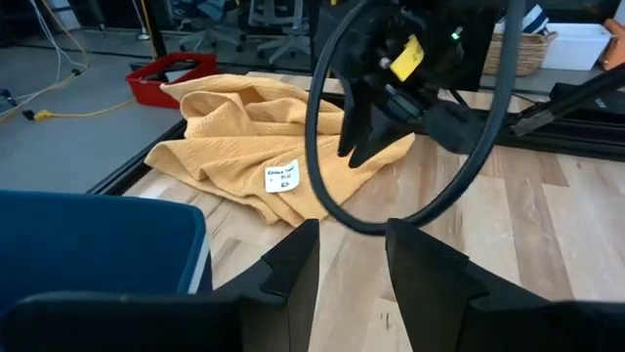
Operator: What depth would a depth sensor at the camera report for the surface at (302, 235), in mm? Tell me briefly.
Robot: The surface at (302, 235) sits 90 millimeters from the camera.
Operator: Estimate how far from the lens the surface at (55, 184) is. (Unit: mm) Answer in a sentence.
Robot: The surface at (55, 184) lies at roughly 1675 millimeters from the camera.
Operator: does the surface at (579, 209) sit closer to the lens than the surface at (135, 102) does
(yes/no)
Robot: Yes
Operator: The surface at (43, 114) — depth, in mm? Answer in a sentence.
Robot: The image puts the surface at (43, 114) at a depth of 2281 millimeters.
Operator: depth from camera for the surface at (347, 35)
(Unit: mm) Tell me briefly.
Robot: The depth of the surface at (347, 35) is 208 millimeters.
